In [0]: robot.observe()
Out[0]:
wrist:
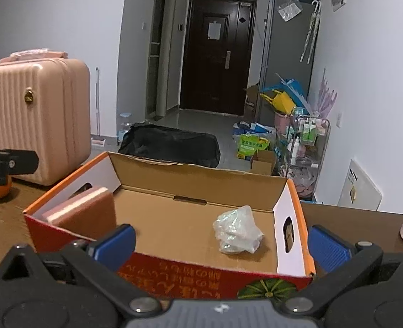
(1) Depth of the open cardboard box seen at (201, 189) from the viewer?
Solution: 0.45 m
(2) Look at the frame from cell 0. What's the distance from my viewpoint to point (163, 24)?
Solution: 3.57 m
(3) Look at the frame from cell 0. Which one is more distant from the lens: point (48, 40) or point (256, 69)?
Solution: point (256, 69)
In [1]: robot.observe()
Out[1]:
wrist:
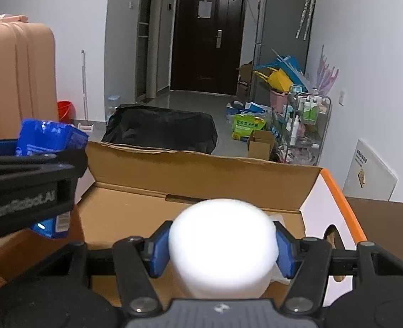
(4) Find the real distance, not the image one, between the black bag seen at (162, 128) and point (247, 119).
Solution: 1.47 m
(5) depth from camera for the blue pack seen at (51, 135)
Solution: 0.15 m
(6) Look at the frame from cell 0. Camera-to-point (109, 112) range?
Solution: 2.69 m
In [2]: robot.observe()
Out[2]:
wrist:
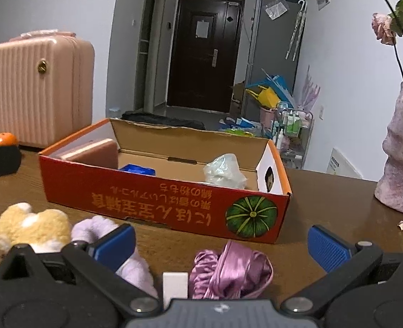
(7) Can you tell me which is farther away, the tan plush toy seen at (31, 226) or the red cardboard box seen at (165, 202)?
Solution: the red cardboard box
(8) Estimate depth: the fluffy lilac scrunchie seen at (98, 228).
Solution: 0.22 m
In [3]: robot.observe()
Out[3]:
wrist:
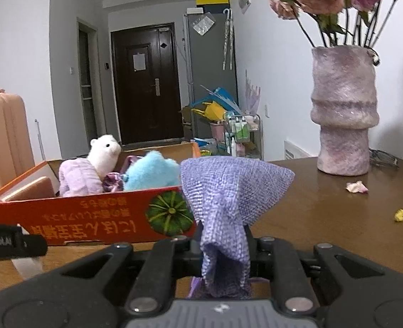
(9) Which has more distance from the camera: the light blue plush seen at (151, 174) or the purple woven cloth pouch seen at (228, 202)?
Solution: the light blue plush
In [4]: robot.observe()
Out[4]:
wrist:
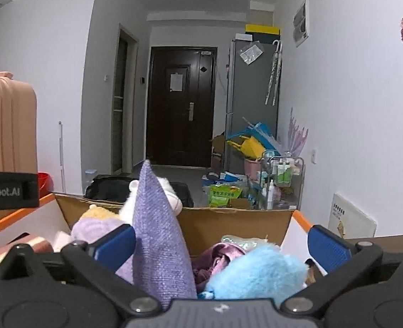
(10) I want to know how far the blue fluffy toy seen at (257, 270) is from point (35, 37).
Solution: 3.16 m
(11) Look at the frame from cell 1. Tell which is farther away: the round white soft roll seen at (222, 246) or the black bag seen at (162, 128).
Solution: the black bag
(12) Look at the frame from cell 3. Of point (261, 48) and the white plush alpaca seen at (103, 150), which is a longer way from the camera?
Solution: point (261, 48)
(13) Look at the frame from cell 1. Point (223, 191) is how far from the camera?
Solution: 0.32 m
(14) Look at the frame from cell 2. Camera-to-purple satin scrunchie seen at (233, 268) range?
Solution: 0.19 m
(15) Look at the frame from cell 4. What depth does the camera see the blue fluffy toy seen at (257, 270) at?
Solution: 0.16 m
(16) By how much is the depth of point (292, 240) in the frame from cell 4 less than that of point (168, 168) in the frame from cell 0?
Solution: 0.16 m
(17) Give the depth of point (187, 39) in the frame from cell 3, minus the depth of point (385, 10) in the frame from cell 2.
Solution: 1.93 m
